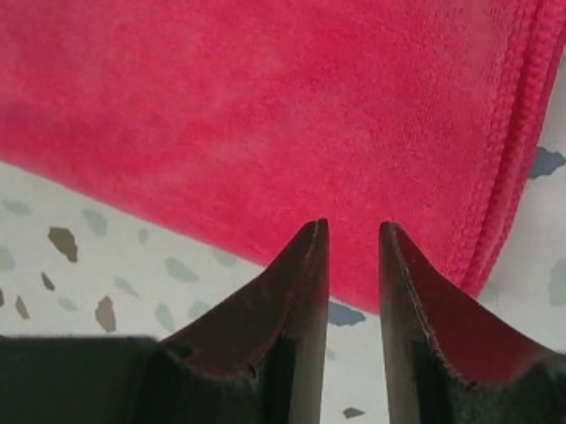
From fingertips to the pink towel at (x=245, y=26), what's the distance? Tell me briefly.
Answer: Distance from the fingertips to the pink towel: 0.099 m.
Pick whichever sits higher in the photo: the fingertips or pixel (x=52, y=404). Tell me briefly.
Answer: In the photo, the fingertips appear higher than pixel (x=52, y=404).
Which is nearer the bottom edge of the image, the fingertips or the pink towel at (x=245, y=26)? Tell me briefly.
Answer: The fingertips are closer to the bottom edge than the pink towel at (x=245, y=26).
